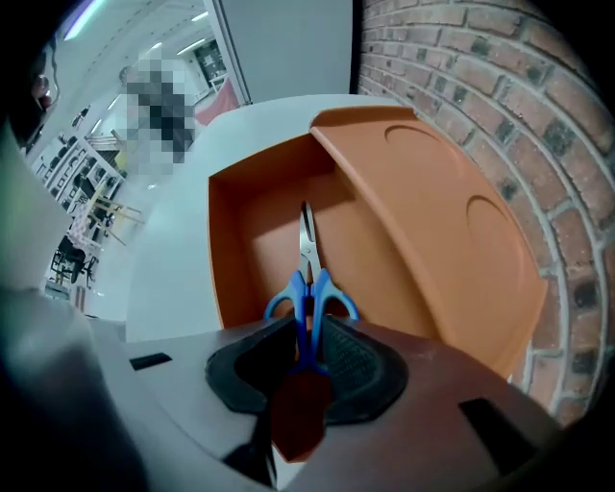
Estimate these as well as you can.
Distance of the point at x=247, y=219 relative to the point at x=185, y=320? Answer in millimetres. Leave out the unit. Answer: 164
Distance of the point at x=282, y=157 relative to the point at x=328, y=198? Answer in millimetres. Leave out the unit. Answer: 77
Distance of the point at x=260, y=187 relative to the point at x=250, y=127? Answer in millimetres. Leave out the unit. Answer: 248
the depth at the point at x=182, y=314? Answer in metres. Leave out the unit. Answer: 0.151
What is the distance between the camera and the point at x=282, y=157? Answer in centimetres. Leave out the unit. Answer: 16.2
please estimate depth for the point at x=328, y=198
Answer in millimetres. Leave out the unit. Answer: 175
